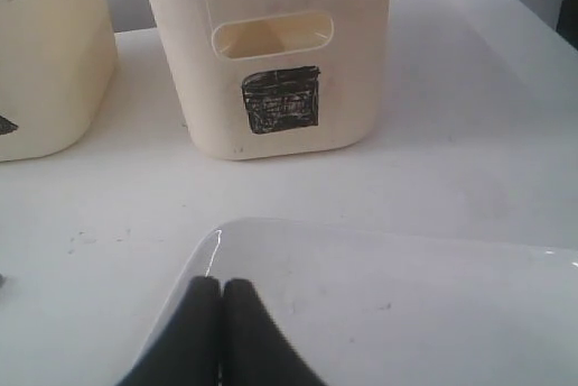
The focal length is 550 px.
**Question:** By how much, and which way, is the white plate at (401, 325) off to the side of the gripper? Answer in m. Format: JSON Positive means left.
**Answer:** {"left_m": -0.105}

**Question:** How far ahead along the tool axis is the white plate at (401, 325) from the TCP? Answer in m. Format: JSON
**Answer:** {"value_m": 0.160}

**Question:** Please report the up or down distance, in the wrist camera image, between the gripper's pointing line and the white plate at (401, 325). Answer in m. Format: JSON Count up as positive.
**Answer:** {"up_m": -0.121}

